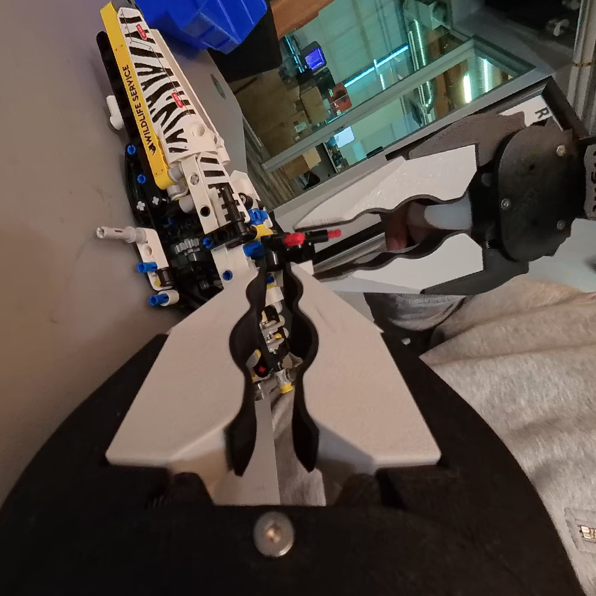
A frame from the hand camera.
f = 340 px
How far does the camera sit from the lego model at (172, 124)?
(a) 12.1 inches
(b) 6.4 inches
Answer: b
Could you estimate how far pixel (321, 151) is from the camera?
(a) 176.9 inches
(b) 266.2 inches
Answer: a
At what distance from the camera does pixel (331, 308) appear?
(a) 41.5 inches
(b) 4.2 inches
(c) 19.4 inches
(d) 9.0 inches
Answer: b
